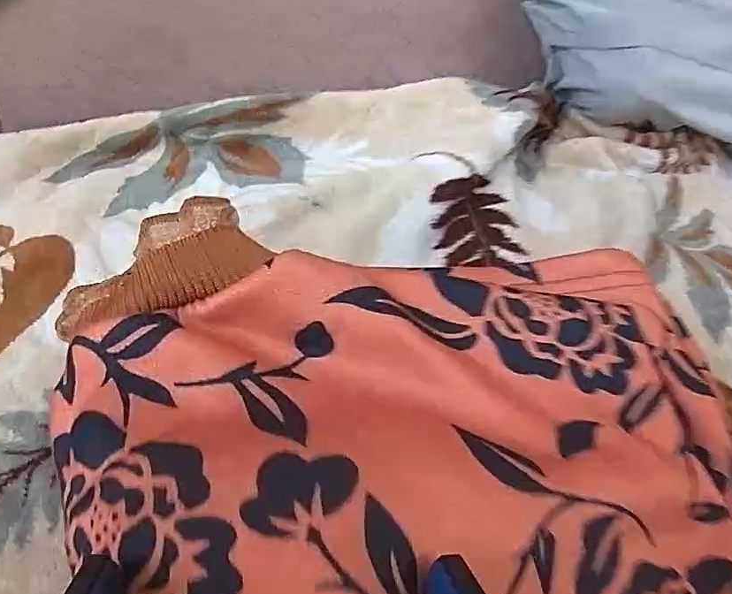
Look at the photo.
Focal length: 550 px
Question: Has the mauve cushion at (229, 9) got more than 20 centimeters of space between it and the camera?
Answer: yes

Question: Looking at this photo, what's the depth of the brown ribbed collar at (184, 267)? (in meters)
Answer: 0.157 meters

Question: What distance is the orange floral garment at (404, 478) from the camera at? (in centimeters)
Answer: 13.7 centimeters

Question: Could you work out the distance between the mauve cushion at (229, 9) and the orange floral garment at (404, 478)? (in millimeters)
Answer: 369 millimeters

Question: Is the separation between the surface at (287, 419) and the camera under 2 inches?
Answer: no

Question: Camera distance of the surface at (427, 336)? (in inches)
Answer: 6.6 inches

